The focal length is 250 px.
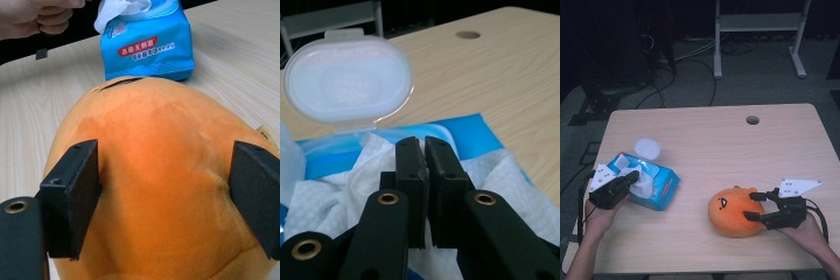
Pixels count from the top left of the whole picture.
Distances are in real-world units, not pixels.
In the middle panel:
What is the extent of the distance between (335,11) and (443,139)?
2007 millimetres

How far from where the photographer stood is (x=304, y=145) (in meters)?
0.156

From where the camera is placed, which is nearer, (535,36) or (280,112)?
(280,112)

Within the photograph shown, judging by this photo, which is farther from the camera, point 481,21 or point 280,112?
point 481,21

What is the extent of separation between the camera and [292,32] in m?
1.667

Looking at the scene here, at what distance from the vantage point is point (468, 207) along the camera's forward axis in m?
0.069

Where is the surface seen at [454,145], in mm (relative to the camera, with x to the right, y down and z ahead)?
(21, 3, 160)

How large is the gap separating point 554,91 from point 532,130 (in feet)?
0.327

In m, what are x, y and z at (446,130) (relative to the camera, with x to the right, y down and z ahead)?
(0.017, -0.007, 0.169)

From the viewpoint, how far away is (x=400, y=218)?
63 millimetres

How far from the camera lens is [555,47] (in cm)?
46.4

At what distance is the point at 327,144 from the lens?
157 mm

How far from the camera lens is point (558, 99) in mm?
334

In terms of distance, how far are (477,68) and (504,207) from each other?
1.193 feet

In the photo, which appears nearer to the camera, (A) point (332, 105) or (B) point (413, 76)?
(A) point (332, 105)

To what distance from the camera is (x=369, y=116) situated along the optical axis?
17.3 cm

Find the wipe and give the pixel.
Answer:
(345, 189)

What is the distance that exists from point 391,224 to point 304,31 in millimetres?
2019
